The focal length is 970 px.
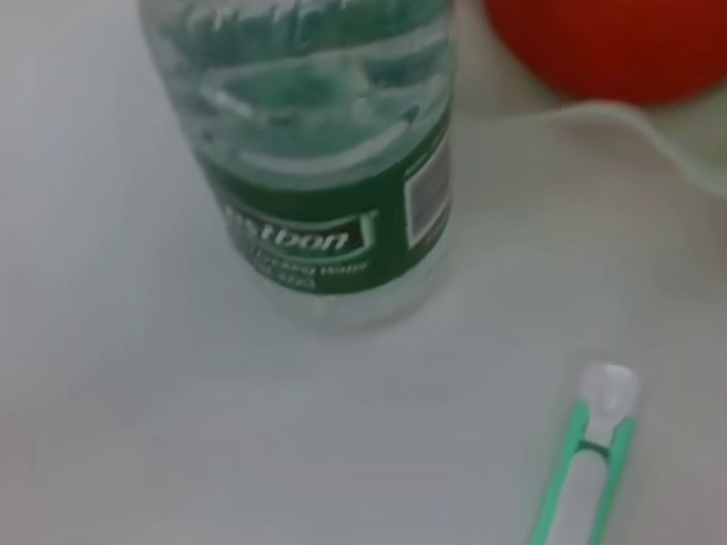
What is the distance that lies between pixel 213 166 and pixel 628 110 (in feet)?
0.439

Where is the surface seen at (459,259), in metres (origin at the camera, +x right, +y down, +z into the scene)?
(0.027, -0.004, 0.271)

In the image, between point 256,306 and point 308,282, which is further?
point 256,306

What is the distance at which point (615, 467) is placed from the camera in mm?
237

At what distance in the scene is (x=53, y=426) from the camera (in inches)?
10.14

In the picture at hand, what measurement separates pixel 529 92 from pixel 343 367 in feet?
0.337

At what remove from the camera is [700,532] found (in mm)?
235

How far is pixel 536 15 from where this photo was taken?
264 mm

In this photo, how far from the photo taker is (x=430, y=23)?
0.572 feet

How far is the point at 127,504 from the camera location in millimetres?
247

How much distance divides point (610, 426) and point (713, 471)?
2.7 cm

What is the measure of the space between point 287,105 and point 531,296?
0.115 meters

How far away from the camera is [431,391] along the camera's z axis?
0.836 feet

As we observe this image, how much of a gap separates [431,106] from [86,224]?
13.6 cm

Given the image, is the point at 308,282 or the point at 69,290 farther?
the point at 69,290

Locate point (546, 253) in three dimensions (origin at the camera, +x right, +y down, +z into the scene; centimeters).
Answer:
(5.1, -0.5, 27.0)

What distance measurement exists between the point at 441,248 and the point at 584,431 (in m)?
0.058

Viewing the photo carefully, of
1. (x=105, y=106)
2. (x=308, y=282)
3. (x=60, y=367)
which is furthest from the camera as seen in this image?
(x=105, y=106)

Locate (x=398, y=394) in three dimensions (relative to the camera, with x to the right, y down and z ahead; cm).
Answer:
(0.9, 3.2, 25.5)

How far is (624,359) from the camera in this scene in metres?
0.255

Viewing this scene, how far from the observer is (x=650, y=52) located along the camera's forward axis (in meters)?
0.255

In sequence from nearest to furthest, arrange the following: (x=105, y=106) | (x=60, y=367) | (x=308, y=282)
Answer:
(x=308, y=282)
(x=60, y=367)
(x=105, y=106)

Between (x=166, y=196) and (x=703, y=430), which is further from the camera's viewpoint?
(x=166, y=196)
